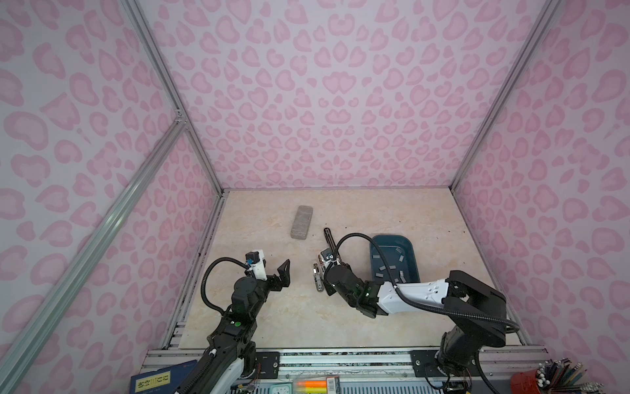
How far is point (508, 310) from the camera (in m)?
0.904
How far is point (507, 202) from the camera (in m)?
0.933
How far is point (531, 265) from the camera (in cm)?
83.2
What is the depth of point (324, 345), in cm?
78.8
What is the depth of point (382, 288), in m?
0.618
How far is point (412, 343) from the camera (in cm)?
79.2
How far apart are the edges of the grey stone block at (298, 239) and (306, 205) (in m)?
0.178
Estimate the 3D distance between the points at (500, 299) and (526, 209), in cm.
53.4
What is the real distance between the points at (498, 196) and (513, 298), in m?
0.385
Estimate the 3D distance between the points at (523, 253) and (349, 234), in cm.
65.5
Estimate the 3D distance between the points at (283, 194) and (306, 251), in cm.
35.2
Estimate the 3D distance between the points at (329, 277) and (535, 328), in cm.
73.6
